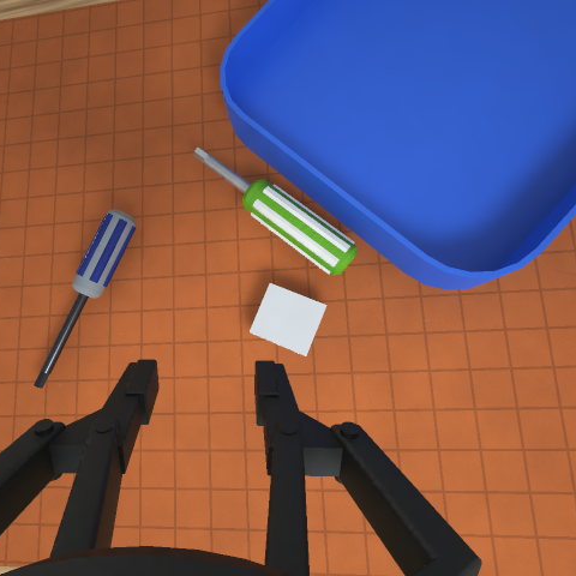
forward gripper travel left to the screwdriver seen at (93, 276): 127mm
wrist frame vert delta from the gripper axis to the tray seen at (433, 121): Up: 77mm
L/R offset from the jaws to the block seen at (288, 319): Right: 40mm
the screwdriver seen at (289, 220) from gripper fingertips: 136mm
